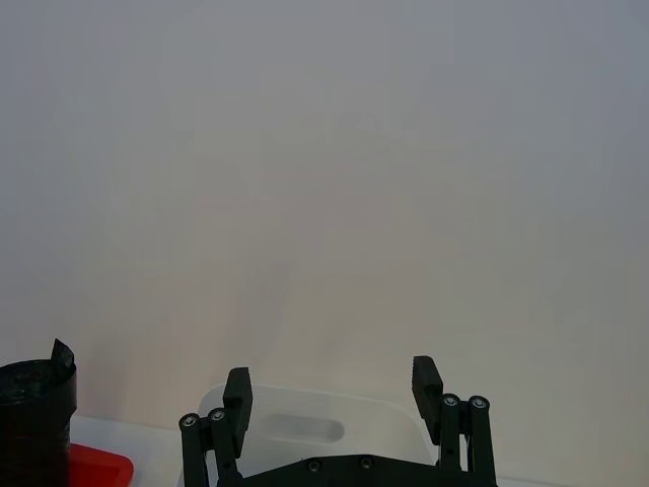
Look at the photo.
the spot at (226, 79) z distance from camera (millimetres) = 302
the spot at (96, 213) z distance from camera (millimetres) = 336
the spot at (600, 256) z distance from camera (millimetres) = 369
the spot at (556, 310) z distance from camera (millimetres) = 390
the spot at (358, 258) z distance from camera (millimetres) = 362
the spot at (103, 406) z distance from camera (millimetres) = 416
